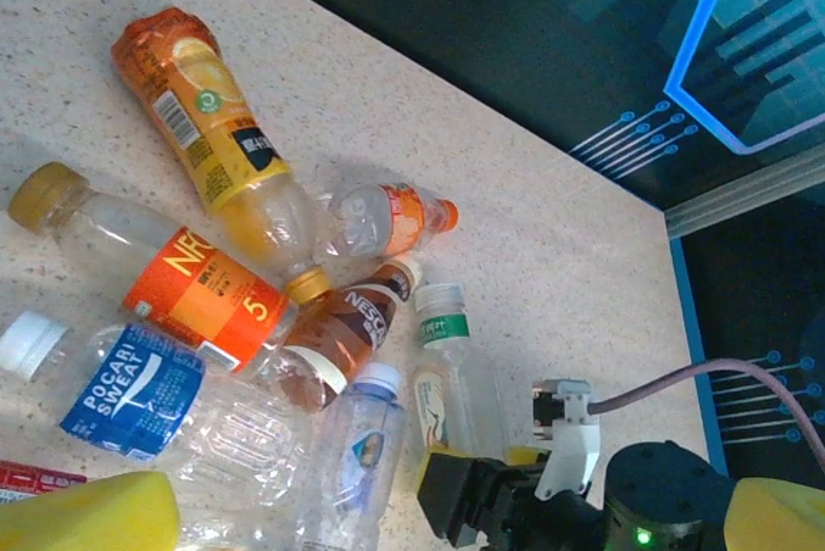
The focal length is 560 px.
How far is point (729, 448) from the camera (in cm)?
81.1
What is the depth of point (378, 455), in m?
0.38
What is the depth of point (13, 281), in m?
0.30
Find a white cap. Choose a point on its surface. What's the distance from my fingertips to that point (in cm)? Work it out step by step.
Where the fingertips would meet: at (450, 504), depth: about 9.3 cm
White cap: at (32, 335), depth: about 26.5 cm
Forward = object depth - fingertip depth = 26.5 - 9.3 = 17.2 cm
Right of the fingertips: about -19.8 cm
Down from the fingertips: about -1.6 cm
Straight-line distance = sqrt(forward^2 + right^2 + down^2) = sqrt(17.2^2 + (-19.8)^2 + (-1.6)^2) = 26.3 cm
